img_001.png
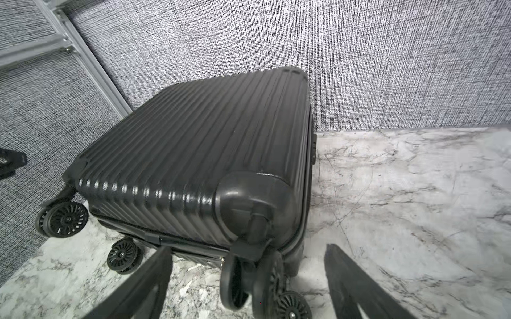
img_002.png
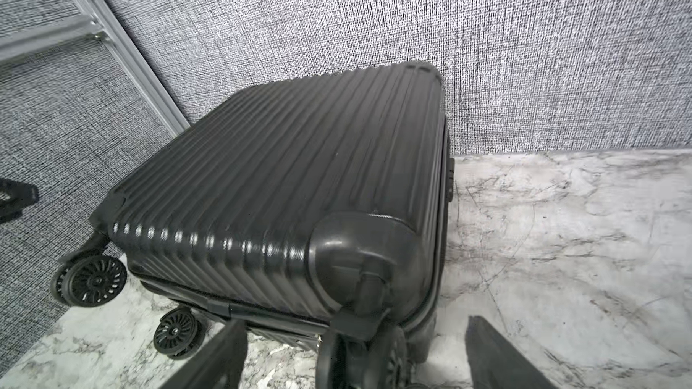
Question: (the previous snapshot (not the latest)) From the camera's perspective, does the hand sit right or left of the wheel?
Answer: right

